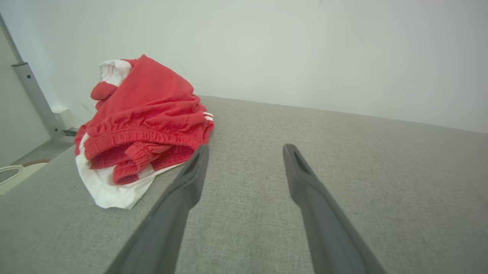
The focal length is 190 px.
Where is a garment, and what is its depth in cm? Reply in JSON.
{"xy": [146, 130], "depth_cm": 22.3}
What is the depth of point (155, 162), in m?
0.242
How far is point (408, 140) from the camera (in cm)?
34.9
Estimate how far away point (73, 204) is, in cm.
20.8
